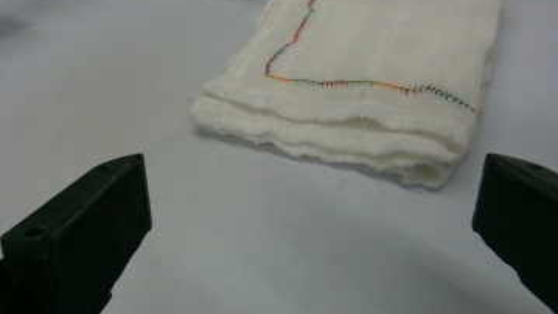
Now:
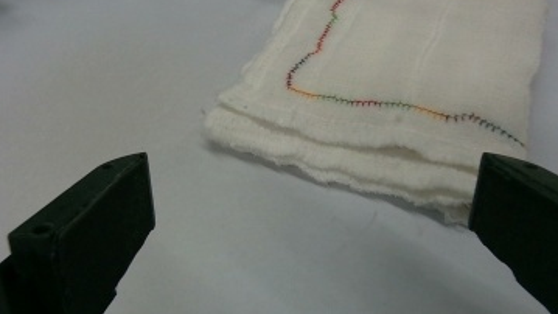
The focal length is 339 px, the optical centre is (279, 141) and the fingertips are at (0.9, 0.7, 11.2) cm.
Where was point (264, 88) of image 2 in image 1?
[245, 76]
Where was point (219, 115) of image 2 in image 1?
[204, 102]
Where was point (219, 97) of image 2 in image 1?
[204, 86]
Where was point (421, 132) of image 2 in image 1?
[382, 105]
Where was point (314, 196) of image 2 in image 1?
[288, 170]
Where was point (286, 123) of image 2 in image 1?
[262, 105]
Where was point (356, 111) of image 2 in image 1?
[325, 90]
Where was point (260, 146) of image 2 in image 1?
[239, 128]
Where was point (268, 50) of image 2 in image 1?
[250, 44]
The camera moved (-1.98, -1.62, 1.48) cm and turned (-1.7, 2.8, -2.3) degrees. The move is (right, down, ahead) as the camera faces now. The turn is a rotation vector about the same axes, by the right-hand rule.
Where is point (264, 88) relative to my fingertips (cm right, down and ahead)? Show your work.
In image 1: (245, 76)
Lens distortion: small
Without the rotation = (245, 76) rotated by (1.7, -2.8, 2.3) degrees = (231, 63)
Shift in x = 231 - 264 = -33 px
Pixels from centre = 231 - 279 = -48 px
Depth = (focal length × move right - pixels from centre × move ahead) / shift = (339 × (-1.98) - (-48) × 1.48) / (-33) = (-671.22 - (-71.04)) / (-33) = -600.18 / (-33) = 18.2 cm
Right of the camera = (x - centre x) × depth / focal length = (264 - 279) × 18.2 / 339 = -0.8 cm
Down from the camera = (y - centre y) × depth / focal length = (88 - 141) × 18.2 / 339 = -2.8 cm
From the fingertips = (right, down, depth) - fingertips = (-0.8, -2.8, 18.2) - (0.9, 0.7, 11.2) = (-1.7, -3.5, 7.0) cm
Between the fingers? no
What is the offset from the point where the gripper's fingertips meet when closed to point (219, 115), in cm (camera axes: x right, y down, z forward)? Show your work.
In image 1: (204, 102)
Lens distortion: small
Without the rotation = (204, 102) rotated by (1.7, -2.8, 2.3) degrees = (188, 88)
Shift in x = 188 - 219 = -31 px
Pixels from centre = 188 - 279 = -91 px
Depth = (focal length × move right - pixels from centre × move ahead) / shift = (339 × (-1.98) - (-91) × 1.48) / (-31) = (-671.22 - (-134.68)) / (-31) = -536.54 / (-31) = 17.3 cm
Right of the camera = (x - centre x) × depth / focal length = (219 - 279) × 17.3 / 339 = -3.1 cm
Down from the camera = (y - centre y) × depth / focal length = (115 - 141) × 17.3 / 339 = -1.3 cm
From the fingertips = (right, down, depth) - fingertips = (-3.1, -1.3, 17.3) - (0.9, 0.7, 11.2) = (-4.0, -2.0, 6.1) cm
Between the fingers? no
